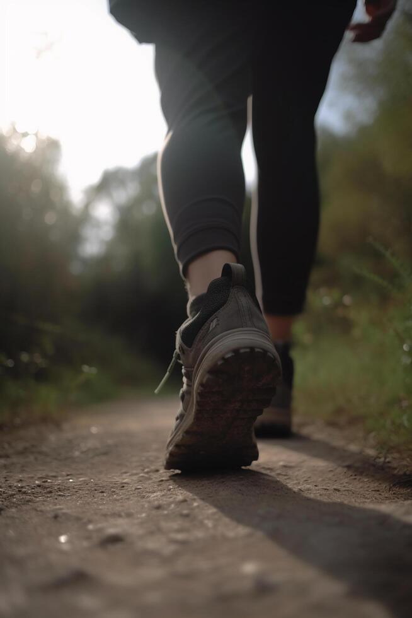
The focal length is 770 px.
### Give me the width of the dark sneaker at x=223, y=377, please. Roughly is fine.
0.12 m

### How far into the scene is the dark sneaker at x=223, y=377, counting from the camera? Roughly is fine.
0.80 m

